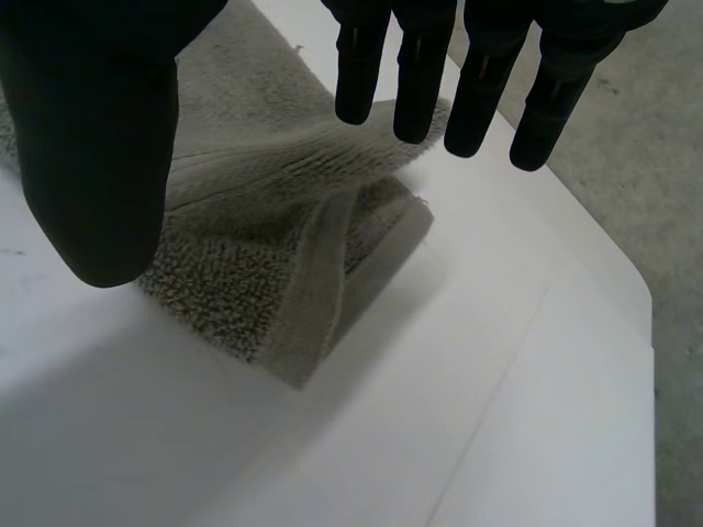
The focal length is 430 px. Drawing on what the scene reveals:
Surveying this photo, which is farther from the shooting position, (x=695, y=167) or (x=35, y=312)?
(x=695, y=167)

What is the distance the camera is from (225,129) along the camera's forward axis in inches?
8.78

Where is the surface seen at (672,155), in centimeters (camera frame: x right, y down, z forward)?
(37.6, -12.1, 49.6)

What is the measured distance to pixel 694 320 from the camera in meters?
0.541

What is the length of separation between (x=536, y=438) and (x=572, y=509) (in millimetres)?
36

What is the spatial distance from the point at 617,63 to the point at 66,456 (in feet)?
2.001

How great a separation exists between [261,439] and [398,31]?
0.498m

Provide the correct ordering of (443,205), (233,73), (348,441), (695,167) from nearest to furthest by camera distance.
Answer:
1. (348,441)
2. (233,73)
3. (443,205)
4. (695,167)

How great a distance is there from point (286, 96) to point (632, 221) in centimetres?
48.3

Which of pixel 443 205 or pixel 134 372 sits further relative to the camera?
pixel 443 205

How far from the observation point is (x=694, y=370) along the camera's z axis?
56.1cm

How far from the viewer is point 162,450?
0.128m

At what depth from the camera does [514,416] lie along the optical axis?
23.0 cm

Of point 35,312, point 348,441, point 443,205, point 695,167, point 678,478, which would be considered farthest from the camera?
point 678,478

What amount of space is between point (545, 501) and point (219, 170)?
0.221 metres

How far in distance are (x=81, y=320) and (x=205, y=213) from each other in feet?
0.218

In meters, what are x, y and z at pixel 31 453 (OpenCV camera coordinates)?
(-0.082, 0.050, 0.111)

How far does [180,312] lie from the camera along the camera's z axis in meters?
0.156

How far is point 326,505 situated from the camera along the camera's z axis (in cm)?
14.7

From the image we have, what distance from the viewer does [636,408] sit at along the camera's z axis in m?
0.317

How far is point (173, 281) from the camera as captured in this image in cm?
16.0

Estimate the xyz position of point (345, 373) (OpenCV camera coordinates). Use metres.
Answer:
(-0.001, 0.048, 0.183)

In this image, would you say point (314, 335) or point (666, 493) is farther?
point (666, 493)
